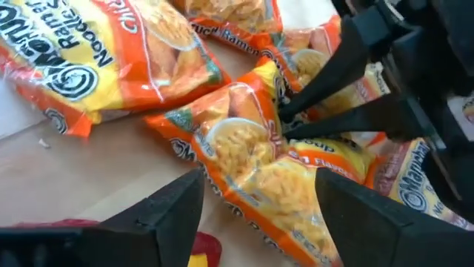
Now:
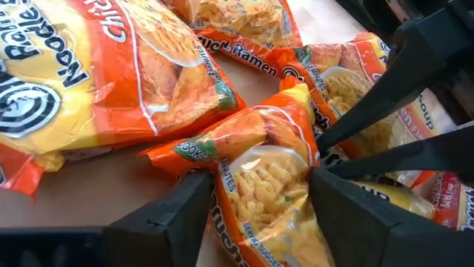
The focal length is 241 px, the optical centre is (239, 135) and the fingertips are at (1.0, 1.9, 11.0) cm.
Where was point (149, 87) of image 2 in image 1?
[156, 66]
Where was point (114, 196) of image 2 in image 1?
[132, 146]
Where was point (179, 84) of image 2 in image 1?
[178, 64]
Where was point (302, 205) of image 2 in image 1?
[263, 156]
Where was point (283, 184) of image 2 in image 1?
[249, 144]
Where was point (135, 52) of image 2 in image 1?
[144, 40]
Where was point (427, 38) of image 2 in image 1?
[359, 29]
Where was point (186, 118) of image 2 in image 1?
[183, 90]
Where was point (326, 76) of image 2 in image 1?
[296, 57]
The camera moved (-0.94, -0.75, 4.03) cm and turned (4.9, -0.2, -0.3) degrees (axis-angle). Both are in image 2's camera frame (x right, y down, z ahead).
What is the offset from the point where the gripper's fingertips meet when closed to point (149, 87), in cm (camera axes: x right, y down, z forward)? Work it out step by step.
In image 1: (156, 66)
Lens distortion: small
Without the rotation = (156, 66) rotated by (-4.9, 0.2, 0.3) degrees = (159, 87)
Disparity in x = 159 - 149 = 10 px
Pixels from centre = 159 - 239 = -80 px
Depth = (focal length * move right - pixels from centre * move ahead) / disparity = (241 * (-0.94) - (-80) * 4.03) / 10 = (-226.54 - (-322.4)) / 10 = 95.86 / 10 = 9.6 cm
Right of the camera = (x - centre x) * depth / focal length = (149 - 239) * 9.6 / 241 = -3.6 cm
Down from the camera = (y - centre y) * depth / focal length = (87 - 135) * 9.6 / 241 = -1.9 cm
From the fingertips = (right, down, depth) - fingertips = (-3.6, -1.9, 9.6) - (1.0, 1.9, 11.0) = (-4.6, -3.8, -1.4) cm
Would the fingertips close on that exact spot? no
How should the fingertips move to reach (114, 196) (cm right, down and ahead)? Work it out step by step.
In image 1: (132, 146)
Lens distortion: small
Without the rotation = (132, 146) rotated by (-4.9, 0.2, 0.3) degrees = (132, 166)
Disparity in y = 166 - 196 = -30 px
Pixels from centre = 166 - 135 = 31 px
Depth = (focal length * move down - pixels from centre * move ahead) / disparity = (241 * (-0.75) - 31 * 4.03) / (-30) = (-180.75 - 124.93) / (-30) = -305.68 / (-30) = 10.2 cm
Right of the camera = (x - centre x) * depth / focal length = (114 - 239) * 10.2 / 241 = -5.3 cm
Down from the camera = (y - centre y) * depth / focal length = (196 - 135) * 10.2 / 241 = 2.6 cm
From the fingertips = (right, down, depth) - fingertips = (-5.3, 2.6, 10.2) - (1.0, 1.9, 11.0) = (-6.3, 0.7, -0.8) cm
Would the fingertips close on that exact spot? no
